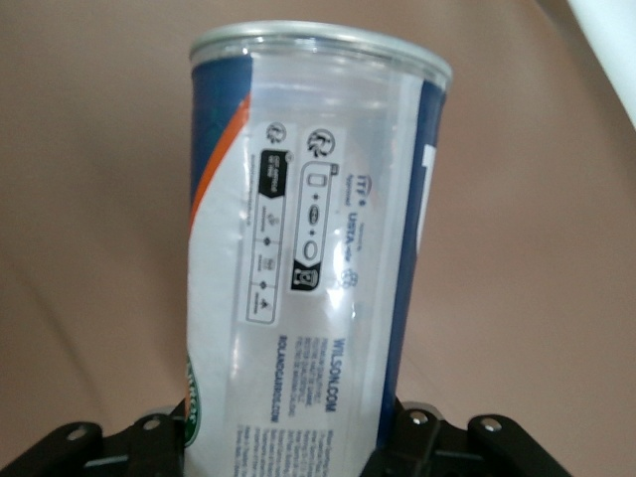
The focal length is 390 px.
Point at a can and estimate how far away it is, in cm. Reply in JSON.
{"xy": [316, 114], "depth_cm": 9.4}
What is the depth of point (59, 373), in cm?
26.5
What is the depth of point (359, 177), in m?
0.10
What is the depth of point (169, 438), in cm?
10.3
